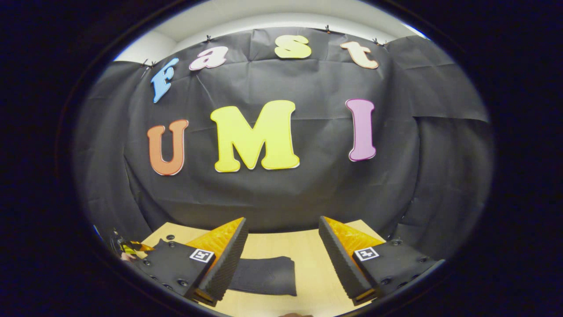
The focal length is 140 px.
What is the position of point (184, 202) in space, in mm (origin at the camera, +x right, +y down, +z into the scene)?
(-527, 246, 598)

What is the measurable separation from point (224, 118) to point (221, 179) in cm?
31.2

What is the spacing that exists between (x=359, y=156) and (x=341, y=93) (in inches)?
13.82

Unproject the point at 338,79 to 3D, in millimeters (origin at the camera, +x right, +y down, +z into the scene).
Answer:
(281, -465, 545)

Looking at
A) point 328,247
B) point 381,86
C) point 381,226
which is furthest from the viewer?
point 381,226

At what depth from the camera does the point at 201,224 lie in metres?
0.62

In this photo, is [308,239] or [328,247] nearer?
[328,247]

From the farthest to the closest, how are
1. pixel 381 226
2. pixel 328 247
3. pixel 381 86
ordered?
pixel 381 226 → pixel 381 86 → pixel 328 247

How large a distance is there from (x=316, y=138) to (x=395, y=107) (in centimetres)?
53.7

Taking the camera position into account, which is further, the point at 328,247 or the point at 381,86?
the point at 381,86

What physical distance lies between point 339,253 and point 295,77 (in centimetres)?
71.1

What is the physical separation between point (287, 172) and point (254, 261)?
0.45 metres

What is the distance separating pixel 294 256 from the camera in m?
0.45

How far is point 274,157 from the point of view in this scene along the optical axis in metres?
0.58

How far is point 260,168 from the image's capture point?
595 mm

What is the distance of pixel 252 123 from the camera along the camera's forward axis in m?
0.56

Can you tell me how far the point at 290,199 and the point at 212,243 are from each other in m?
0.55

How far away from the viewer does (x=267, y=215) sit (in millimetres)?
626

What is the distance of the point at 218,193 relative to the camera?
1.984 feet

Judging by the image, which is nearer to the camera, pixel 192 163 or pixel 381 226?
pixel 192 163

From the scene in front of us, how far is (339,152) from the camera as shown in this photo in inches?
22.75

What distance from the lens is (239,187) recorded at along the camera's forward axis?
23.60 inches

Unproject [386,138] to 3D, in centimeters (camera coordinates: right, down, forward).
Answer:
(54.5, -13.7, 57.8)
